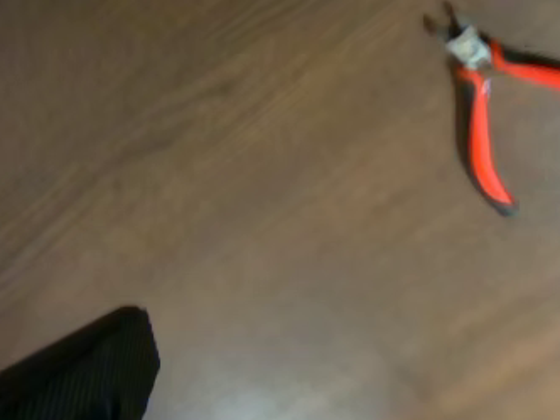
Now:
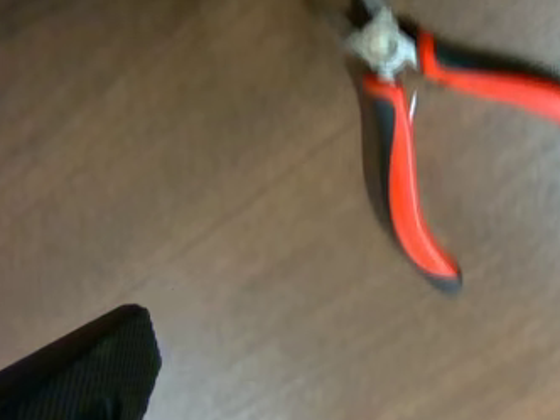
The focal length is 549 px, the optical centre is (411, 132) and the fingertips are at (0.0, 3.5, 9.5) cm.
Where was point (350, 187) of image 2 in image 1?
[445, 143]
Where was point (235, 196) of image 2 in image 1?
[368, 147]
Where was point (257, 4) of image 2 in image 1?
[393, 25]
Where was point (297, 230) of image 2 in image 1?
[408, 170]
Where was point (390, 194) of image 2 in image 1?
[470, 146]
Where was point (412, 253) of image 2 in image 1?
[484, 186]
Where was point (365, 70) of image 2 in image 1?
[457, 63]
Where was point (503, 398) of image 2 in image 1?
[550, 311]
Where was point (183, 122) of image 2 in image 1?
[339, 99]
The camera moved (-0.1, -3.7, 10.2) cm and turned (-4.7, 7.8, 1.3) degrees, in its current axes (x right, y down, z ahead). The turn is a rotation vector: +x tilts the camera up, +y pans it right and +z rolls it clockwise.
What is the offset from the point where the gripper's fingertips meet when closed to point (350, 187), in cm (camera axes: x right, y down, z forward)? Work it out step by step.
In image 1: (445, 143)
Lens distortion: small
With the camera's turn undone = (445, 143) rotated by (4.7, -7.8, -1.3) degrees = (370, 98)
Disparity in y = 98 - 187 = -89 px
Pixels from centre = 98 - 132 = -34 px
Depth = (focal length × move down - pixels from centre × move ahead) / disparity = (549 × (-3.7) - (-34) × 10.2) / (-89) = (-2031.3 - (-346.8)) / (-89) = -1684.5 / (-89) = 18.9 cm
Right of the camera = (x - centre x) × depth / focal length = (350 - 411) × 18.9 / 549 = -2.1 cm
Down from the camera = (y - centre y) × depth / focal length = (187 - 132) × 18.9 / 549 = 1.9 cm
Offset = (right, down, depth) - fingertips = (-2.1, 1.9, 18.9) - (0.0, 3.5, 9.5) = (-2.1, -1.6, 9.4) cm
Between the fingers? no
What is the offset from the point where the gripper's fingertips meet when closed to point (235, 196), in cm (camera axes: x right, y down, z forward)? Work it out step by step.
In image 1: (368, 147)
Lens distortion: small
With the camera's turn undone = (368, 147) rotated by (4.7, -7.8, -1.3) degrees = (291, 104)
Disparity in y = 104 - 196 = -92 px
Pixels from centre = 104 - 132 = -28 px
Depth = (focal length × move down - pixels from centre × move ahead) / disparity = (549 × (-3.7) - (-28) × 10.2) / (-92) = (-2031.3 - (-285.6)) / (-92) = -1745.7 / (-92) = 19.0 cm
Right of the camera = (x - centre x) × depth / focal length = (235 - 411) × 19.0 / 549 = -6.1 cm
Down from the camera = (y - centre y) × depth / focal length = (196 - 132) × 19.0 / 549 = 2.2 cm
Offset = (right, down, depth) - fingertips = (-6.1, 2.2, 19.0) - (0.0, 3.5, 9.5) = (-6.1, -1.3, 9.5) cm
Between the fingers? no
